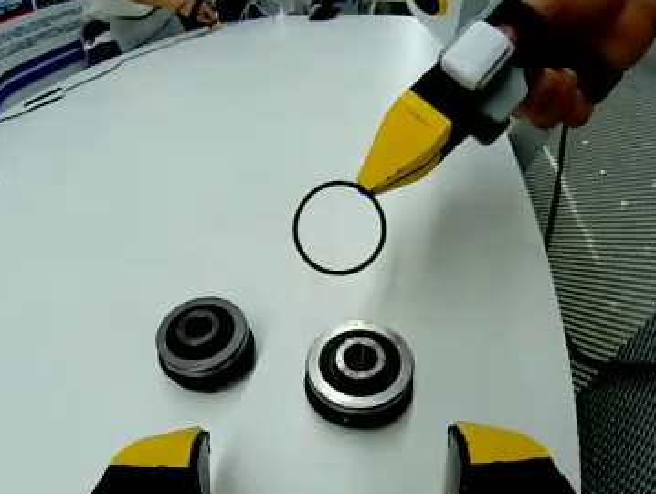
Query: The surface at 408,370 vs the surface at 412,152: is the first one nearer the camera? Format: JSON
Result: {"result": true}
Query: Distance of the surface at 11,185 from the lens? Answer in centimeters. Format: JSON
Result: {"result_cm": 35}
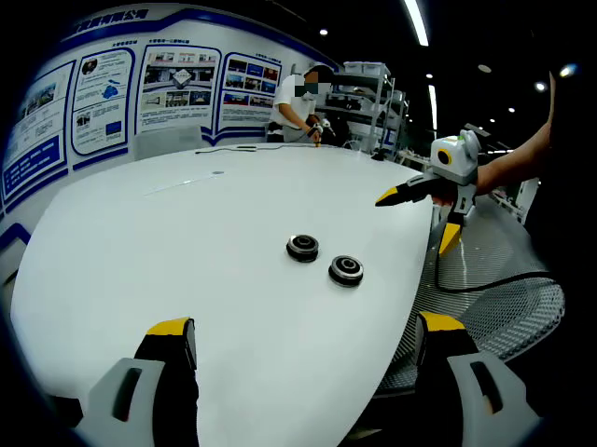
Query: The surface at 369,150 vs the person near 300,102: is the first one nearer the camera? Format: JSON
Result: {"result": false}
Query: Distance of the surface at 303,230 from the lens? Answer in centimeters. Format: JSON
Result: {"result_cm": 34}
